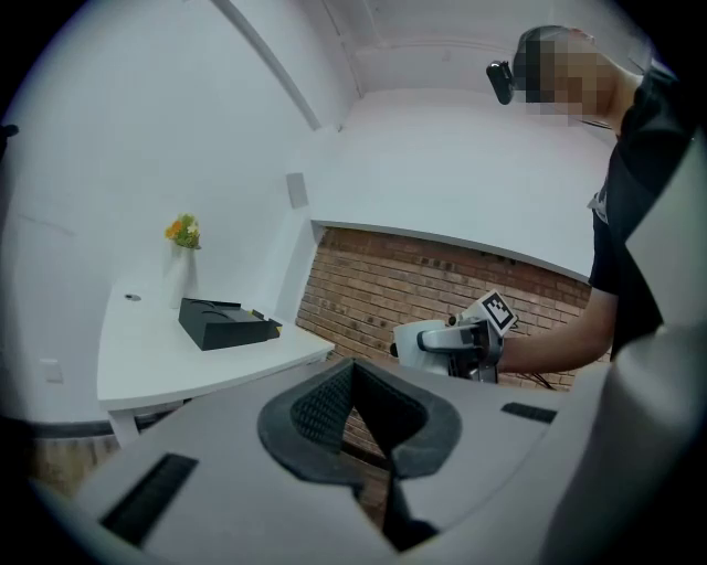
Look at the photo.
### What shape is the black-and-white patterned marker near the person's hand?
Square

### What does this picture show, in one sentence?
A gripper's camera looks out over a room where a person stands at the right holding a device, with a white table and flowers at the left.

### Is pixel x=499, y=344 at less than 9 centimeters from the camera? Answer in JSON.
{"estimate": false}

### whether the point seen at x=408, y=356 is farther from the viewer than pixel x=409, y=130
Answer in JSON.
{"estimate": false}

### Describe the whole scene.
A wide-angle view shows a white-walled room with a section of brick wall, where a white table holds a vase of flowers and a dark, box-like object. On the right, a person in a dark short-sleeved top holds a handheld device with a black-and-white square marker on it. Dark gripper jaws are in the foreground.

